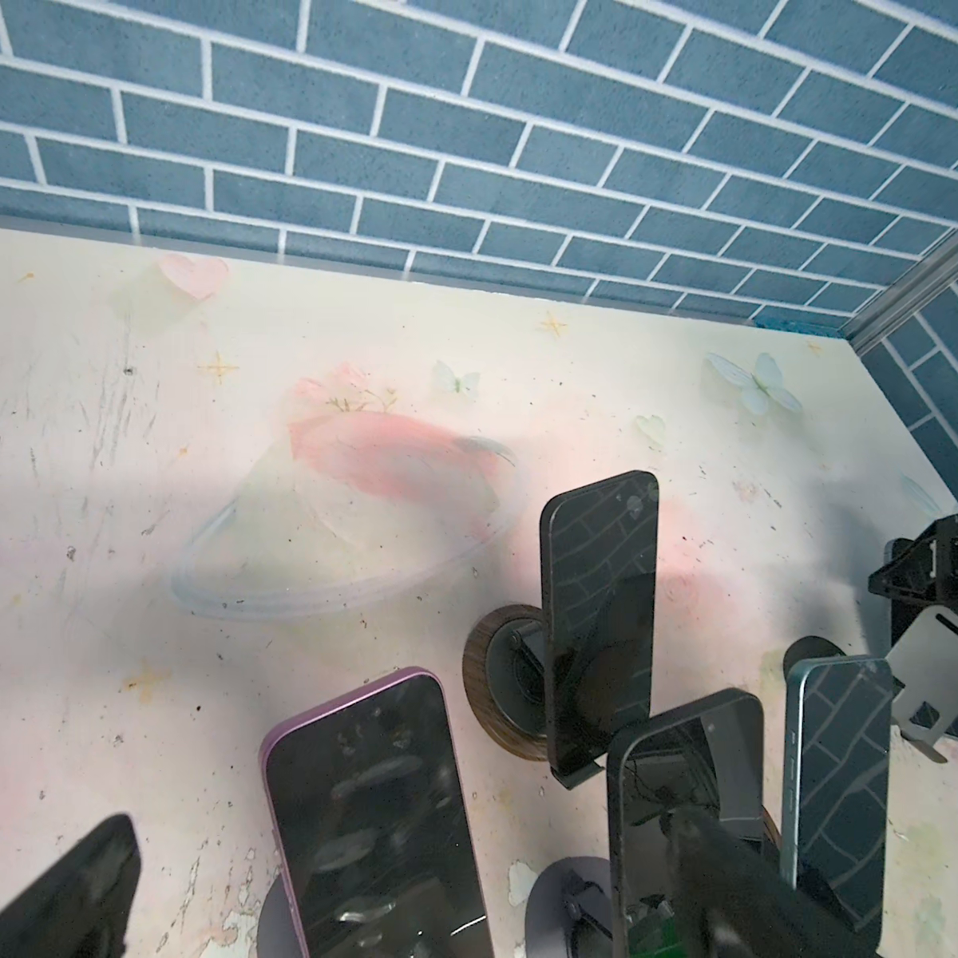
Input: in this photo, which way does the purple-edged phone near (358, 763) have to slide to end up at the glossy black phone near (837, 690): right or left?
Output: right
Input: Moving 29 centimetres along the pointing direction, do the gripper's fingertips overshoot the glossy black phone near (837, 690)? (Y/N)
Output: Y
